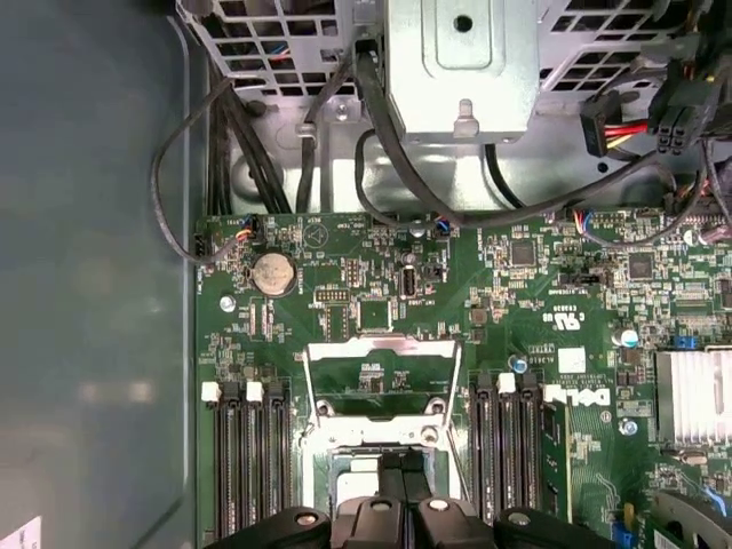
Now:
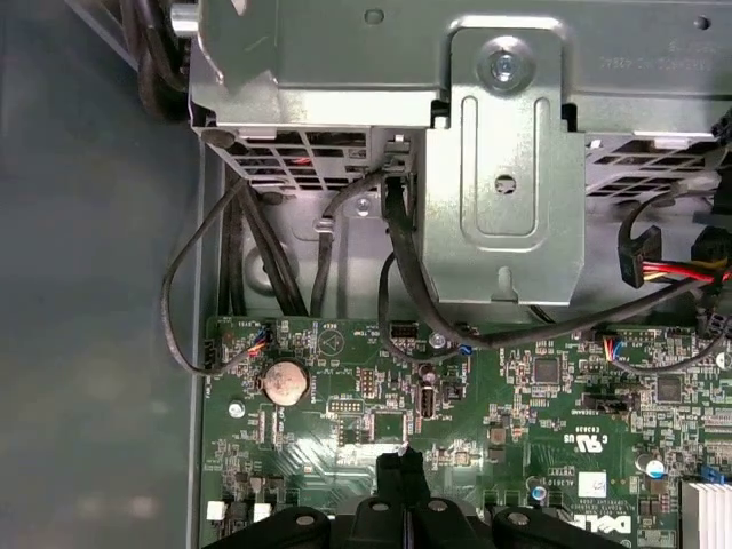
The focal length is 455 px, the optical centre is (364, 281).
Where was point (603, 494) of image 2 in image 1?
[582, 369]
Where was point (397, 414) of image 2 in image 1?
[382, 301]
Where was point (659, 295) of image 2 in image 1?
[624, 171]
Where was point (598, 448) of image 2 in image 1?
[576, 326]
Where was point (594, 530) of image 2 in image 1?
[575, 404]
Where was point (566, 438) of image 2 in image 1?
[545, 317]
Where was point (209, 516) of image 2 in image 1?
[204, 397]
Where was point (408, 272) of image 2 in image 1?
[378, 115]
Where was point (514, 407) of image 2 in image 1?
[493, 290]
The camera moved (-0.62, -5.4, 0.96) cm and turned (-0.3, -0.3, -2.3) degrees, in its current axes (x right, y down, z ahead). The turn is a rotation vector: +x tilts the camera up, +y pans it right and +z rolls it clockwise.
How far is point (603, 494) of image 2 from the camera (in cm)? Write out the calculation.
Match in image 1: (582, 369)
Lens distortion: small
Without the rotation = (582, 369) rotated by (0.3, 0.3, 2.3) degrees = (581, 375)
Shift in y = 375 - 494 = -119 px
Pixels from centre = 375 - 281 = 94 px
Depth = (focal length * move down - pixels from centre * move ahead) / shift = (455 * (-5.4) - 94 * 0.96) / (-119) = (-2457 - 90.24) / (-119) = -2547.24 / (-119) = 21.4 cm
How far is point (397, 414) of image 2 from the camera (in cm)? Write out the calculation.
Match in image 1: (382, 301)
Lens distortion: small
Without the rotation = (382, 301) rotated by (0.3, 0.3, 2.3) degrees = (384, 299)
Shift in y = 299 - 414 = -115 px
Pixels from centre = 299 - 281 = 18 px
Depth = (focal length * move down - pixels from centre * move ahead) / shift = (455 * (-5.4) - 18 * 0.96) / (-115) = (-2457 - 17.28) / (-115) = -2474.28 / (-115) = 21.5 cm
